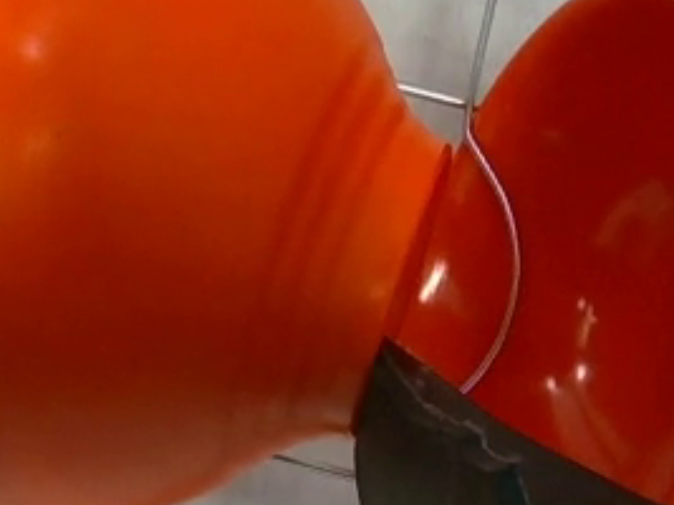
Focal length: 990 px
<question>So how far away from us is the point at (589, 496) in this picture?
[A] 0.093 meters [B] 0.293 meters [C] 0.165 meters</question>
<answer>A</answer>
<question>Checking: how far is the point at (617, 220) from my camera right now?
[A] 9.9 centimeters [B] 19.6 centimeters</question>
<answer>B</answer>
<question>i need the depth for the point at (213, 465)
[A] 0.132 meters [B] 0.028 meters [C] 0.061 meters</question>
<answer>A</answer>
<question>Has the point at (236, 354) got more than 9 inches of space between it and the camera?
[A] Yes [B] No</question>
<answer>B</answer>
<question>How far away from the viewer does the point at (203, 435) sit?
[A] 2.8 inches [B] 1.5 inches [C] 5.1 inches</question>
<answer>C</answer>
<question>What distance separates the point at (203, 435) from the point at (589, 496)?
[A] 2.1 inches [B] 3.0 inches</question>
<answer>A</answer>
